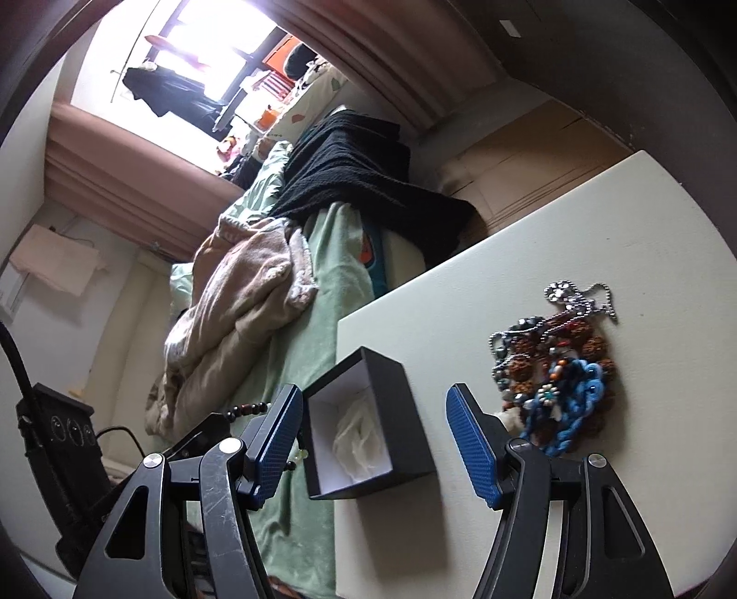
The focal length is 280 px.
| depth at the surface at 229,147 | 196 centimetres |
| viewer distance to the surface at 464,192 | 96 centimetres |
| closer to camera (the surface at 383,147 vs the surface at 575,477) | The surface at 575,477 |
| depth difference (the surface at 224,155 farther than the surface at 236,373) | 145 centimetres |
| distance camera to the surface at 431,380 | 25 centimetres |
